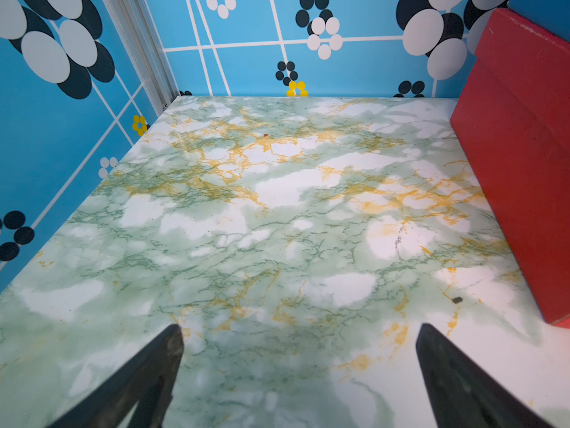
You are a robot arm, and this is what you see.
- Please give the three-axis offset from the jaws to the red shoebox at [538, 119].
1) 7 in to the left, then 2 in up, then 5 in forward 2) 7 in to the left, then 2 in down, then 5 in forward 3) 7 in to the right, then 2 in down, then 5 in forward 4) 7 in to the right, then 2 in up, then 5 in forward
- 4) 7 in to the right, then 2 in up, then 5 in forward
